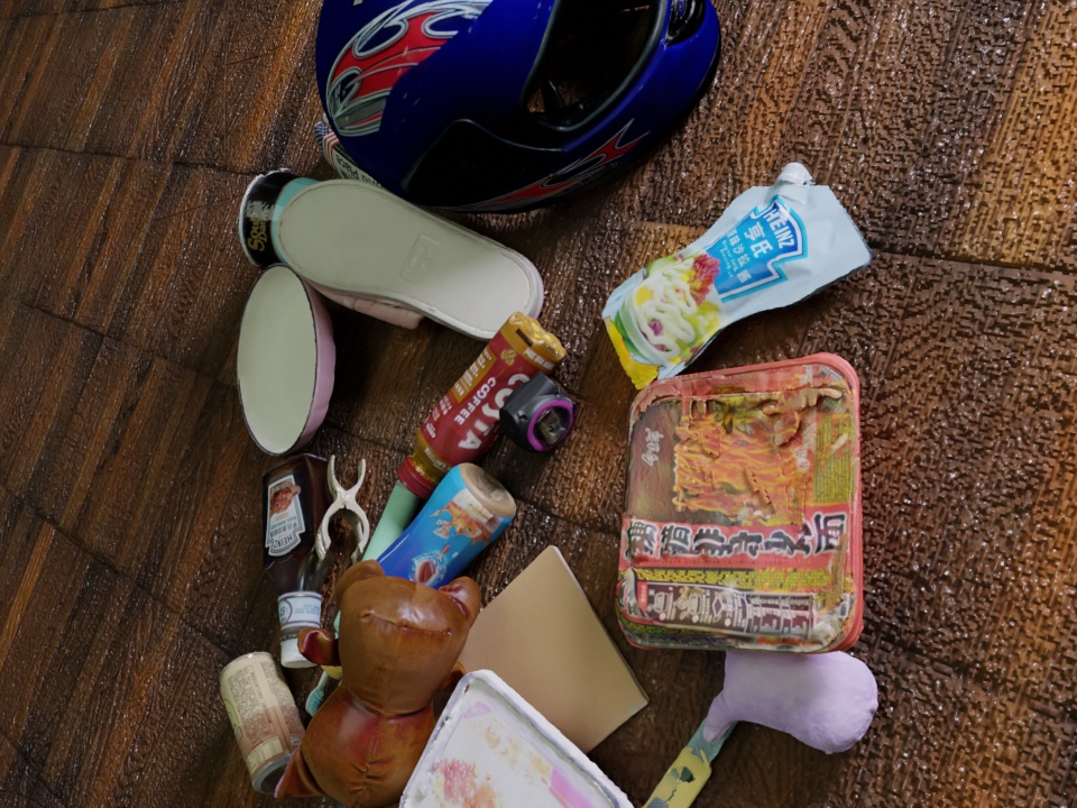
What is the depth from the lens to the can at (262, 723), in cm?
92.3
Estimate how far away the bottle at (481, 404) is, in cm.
86.5
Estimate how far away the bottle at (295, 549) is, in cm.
96.9
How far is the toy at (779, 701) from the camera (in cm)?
63.9
